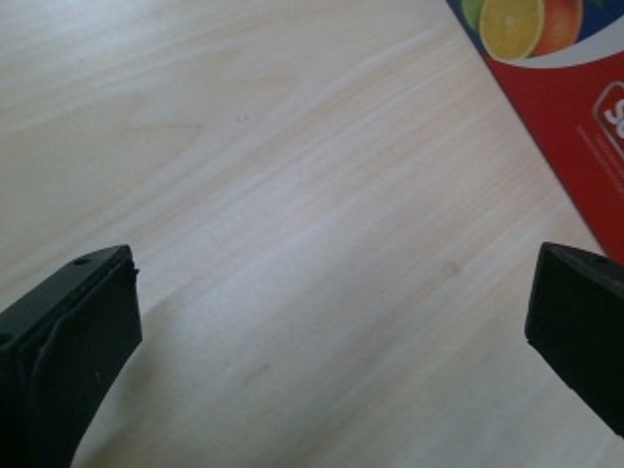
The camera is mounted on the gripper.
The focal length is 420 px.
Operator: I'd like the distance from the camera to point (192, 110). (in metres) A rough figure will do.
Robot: 0.14
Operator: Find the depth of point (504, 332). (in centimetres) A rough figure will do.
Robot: 13
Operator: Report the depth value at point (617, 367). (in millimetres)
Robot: 74
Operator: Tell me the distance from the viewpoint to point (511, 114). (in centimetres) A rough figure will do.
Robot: 17
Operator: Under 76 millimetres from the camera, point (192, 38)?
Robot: no
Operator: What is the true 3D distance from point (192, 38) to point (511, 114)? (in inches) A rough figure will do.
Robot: 5
